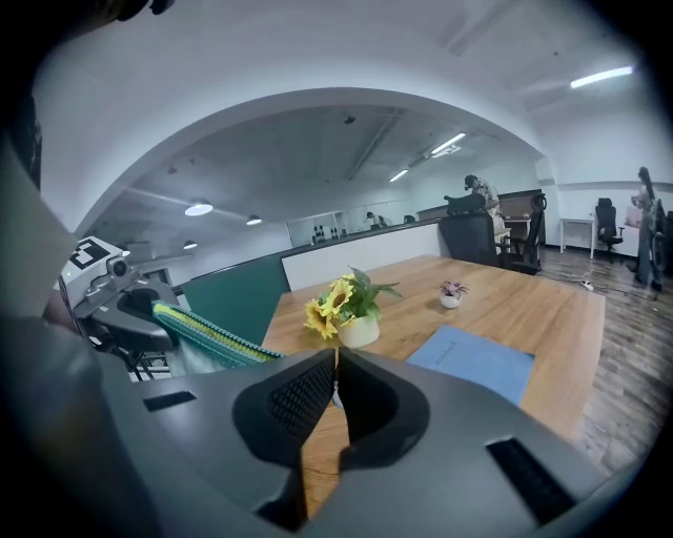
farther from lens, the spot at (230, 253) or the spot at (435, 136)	the spot at (230, 253)
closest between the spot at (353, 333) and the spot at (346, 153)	the spot at (353, 333)
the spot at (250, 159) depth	2.7 m
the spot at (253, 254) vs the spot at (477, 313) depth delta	4.2 m
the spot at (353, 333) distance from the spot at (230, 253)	5.2 m
